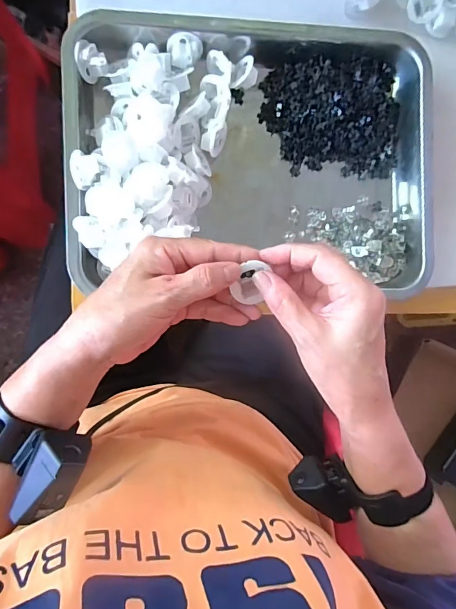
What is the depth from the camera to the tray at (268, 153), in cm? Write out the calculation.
Edge pixels: (64, 153), (431, 153)
Actual size across the line of sight: about 37.5 cm
Size in the image = 431 - 64 = 367 px
Focal length: about 400 px
Depth = focal length * actual size / size in the image = 400 * 37.5 / 367 = 40.9 cm
